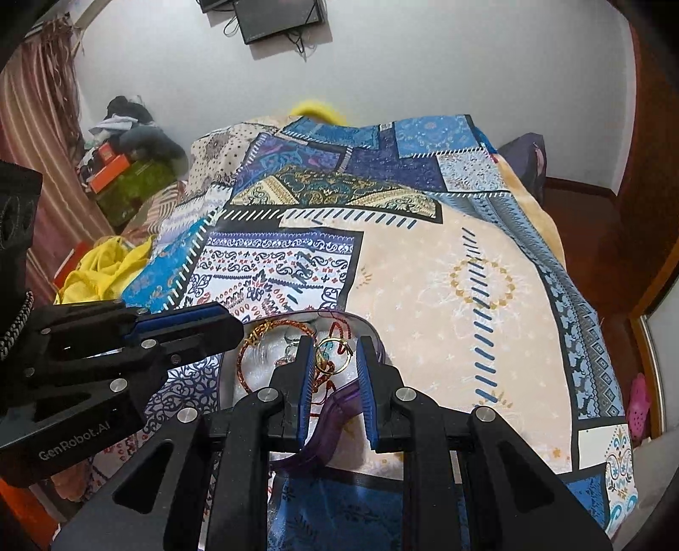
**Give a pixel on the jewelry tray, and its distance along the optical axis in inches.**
[323, 441], 4.2 inches

